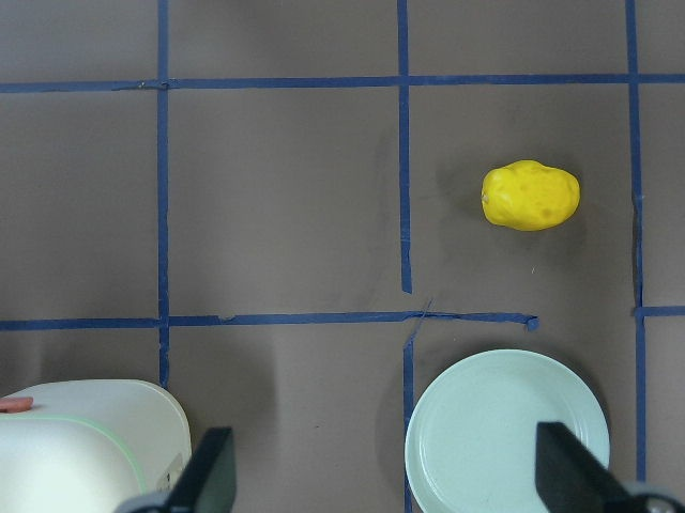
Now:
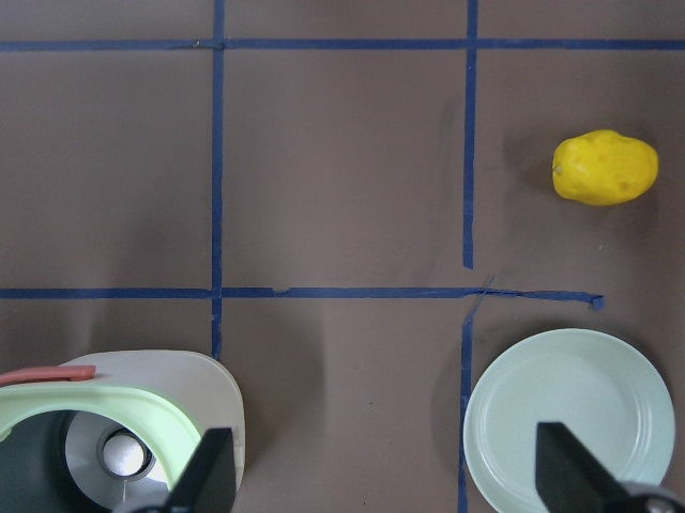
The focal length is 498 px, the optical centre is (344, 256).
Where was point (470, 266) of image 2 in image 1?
[409, 291]
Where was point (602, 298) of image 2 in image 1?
[536, 319]
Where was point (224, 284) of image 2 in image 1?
[171, 313]
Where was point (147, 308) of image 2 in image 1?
[95, 338]
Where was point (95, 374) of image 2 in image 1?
[33, 405]
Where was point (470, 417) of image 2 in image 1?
[411, 437]
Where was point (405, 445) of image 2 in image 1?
[350, 467]
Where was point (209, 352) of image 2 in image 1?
[156, 380]
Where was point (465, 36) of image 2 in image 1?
[397, 74]
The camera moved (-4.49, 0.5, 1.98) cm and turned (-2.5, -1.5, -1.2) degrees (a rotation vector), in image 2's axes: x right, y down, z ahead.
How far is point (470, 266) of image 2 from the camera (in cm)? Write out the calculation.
Same point in image 1: (409, 291)
Lens distortion: small
With the camera's turn undone = (409, 291) rotated by (2.5, 1.5, 1.2) degrees = (422, 271)
Shift in x = 422 − 470 = -48 px
Pixels from centre = 422 − 344 = 78 px
Depth = (focal length × move right − pixels from centre × move ahead) / shift = (498 × (-4.49) − 78 × 1.98) / (-48) = (-2236.02 − 154.44) / (-48) = -2390.46 / (-48) = 49.8 cm
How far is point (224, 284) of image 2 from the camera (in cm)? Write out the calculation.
Same point in image 1: (171, 313)
Lens distortion: small
With the camera's turn undone = (171, 313) rotated by (2.5, 1.5, 1.2) degrees = (185, 287)
Shift in x = 185 − 224 = -39 px
Pixels from centre = 185 − 344 = -159 px
Depth = (focal length × move right − pixels from centre × move ahead) / shift = (498 × (-4.49) − (-159) × 1.98) / (-39) = (-2236.02 − (-314.82)) / (-39) = -1921.2 / (-39) = 49.3 cm
